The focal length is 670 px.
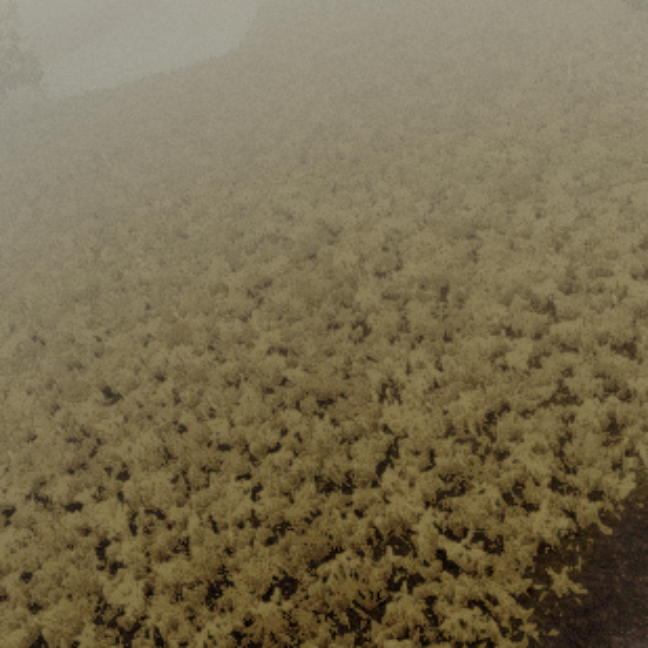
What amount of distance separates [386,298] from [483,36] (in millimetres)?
17104

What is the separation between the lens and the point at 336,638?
365 inches

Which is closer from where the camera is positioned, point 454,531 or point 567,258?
point 454,531

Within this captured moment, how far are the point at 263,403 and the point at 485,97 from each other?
1496cm

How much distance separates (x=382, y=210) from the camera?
59.5 feet

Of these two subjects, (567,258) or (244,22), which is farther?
(244,22)

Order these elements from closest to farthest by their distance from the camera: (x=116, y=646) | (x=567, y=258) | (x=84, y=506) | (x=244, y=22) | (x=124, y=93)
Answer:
(x=116, y=646), (x=84, y=506), (x=567, y=258), (x=124, y=93), (x=244, y=22)

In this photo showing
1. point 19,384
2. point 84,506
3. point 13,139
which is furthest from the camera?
point 13,139

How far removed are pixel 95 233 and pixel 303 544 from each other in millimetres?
15566

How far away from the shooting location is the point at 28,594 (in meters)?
11.6

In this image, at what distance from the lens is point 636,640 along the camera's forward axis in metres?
8.70

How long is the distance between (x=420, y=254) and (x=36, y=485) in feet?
31.2

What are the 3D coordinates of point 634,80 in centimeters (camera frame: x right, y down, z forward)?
(939, -744, 2008)

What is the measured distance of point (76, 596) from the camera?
10782 mm

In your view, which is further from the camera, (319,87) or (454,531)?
(319,87)

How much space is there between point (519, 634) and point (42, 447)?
9.66 meters

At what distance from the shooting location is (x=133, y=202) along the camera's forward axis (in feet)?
76.2

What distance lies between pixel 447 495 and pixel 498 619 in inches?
80.7

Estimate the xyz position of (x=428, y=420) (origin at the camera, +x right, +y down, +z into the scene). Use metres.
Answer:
(1.73, 1.55, 11.49)

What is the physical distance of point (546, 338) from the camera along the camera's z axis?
12.6 meters

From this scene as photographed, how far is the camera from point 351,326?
14.7 meters

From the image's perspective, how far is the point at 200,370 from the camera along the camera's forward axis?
1453 cm
